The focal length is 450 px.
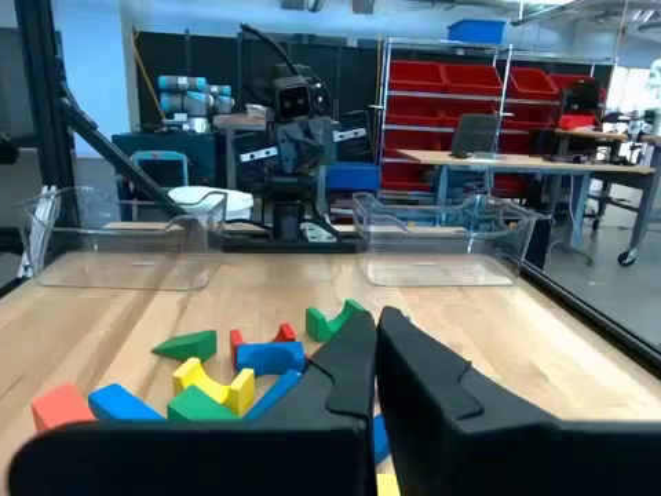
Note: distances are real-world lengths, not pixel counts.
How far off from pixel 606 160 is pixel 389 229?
3461 mm

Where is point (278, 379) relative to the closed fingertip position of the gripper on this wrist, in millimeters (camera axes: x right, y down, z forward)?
(-59, 102, 304)

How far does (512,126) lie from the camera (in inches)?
153.15

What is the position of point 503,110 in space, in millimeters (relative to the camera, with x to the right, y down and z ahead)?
(1500, -1191, 3862)

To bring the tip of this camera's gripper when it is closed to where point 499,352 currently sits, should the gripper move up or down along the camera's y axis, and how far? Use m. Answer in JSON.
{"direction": "down", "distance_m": 0.092}

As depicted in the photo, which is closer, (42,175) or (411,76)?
(42,175)

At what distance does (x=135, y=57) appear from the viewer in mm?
4057

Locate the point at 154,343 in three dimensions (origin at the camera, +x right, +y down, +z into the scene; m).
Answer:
(-0.182, 0.099, 0.463)

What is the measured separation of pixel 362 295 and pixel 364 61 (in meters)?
3.710

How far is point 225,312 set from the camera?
0.539 meters

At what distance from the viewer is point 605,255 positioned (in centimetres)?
344.0

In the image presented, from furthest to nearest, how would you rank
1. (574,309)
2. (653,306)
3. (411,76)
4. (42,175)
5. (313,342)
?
1. (411,76)
2. (653,306)
3. (42,175)
4. (574,309)
5. (313,342)

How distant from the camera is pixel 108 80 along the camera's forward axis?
14.015 feet

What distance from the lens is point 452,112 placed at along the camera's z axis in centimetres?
389.7

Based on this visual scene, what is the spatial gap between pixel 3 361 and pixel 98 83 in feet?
15.136

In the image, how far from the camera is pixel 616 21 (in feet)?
14.833

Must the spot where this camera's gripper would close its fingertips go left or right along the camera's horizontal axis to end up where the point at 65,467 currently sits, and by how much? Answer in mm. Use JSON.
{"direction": "left", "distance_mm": 32}

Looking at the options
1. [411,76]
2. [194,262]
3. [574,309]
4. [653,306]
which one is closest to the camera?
[574,309]

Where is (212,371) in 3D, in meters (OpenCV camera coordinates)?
(-0.111, 0.116, 0.422)

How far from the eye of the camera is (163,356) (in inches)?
17.37

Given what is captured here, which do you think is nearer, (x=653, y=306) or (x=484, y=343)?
(x=484, y=343)

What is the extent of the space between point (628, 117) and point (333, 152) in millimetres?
3636

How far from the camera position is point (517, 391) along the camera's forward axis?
410 mm

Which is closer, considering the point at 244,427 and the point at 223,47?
the point at 244,427

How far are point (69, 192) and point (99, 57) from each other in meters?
4.312

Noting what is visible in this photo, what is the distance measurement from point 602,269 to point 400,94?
2.105 m

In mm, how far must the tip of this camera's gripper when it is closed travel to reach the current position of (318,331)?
379
